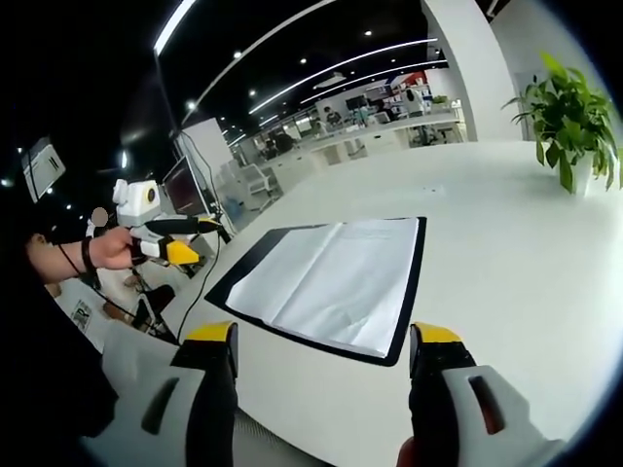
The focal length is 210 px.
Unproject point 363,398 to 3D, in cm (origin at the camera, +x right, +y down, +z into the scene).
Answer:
(4.8, 17.3, 16.8)

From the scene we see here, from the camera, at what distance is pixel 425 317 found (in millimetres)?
223

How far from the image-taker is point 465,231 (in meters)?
0.313

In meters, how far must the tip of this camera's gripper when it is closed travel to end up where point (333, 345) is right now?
0.140

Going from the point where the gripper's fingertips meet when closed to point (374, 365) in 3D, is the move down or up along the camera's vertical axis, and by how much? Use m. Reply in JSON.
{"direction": "down", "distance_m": 0.086}

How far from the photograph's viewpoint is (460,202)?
39.0 cm

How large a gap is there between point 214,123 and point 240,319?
5.274 m

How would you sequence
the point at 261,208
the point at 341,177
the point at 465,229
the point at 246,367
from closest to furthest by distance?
the point at 246,367
the point at 465,229
the point at 341,177
the point at 261,208

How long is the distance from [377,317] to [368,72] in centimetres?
610.7

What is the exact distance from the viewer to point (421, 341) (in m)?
0.066

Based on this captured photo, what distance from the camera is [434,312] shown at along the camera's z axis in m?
0.222

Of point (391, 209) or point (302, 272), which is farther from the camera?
point (391, 209)

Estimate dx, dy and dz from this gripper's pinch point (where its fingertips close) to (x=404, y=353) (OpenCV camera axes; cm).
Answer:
(9.4, 7.2, 7.1)

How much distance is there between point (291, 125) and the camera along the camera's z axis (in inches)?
187.88

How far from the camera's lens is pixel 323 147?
2.703 metres

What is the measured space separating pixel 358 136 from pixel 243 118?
3.600 meters

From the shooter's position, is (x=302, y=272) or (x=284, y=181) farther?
(x=284, y=181)

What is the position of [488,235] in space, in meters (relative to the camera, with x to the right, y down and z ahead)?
(0.301, -0.004, 0.276)

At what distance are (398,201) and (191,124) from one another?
5142 mm

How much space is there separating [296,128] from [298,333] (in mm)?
5481

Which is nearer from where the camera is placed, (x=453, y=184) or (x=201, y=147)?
(x=453, y=184)

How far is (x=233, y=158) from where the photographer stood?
429.7 cm

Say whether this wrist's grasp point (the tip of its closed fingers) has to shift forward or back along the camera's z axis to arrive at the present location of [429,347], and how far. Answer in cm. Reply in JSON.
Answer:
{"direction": "back", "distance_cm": 6.4}

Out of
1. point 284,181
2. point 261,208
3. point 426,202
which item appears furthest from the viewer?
point 261,208

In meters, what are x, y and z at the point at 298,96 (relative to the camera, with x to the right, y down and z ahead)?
(-0.556, -3.770, 4.539)

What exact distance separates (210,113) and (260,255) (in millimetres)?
5088

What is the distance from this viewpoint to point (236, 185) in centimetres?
368.3
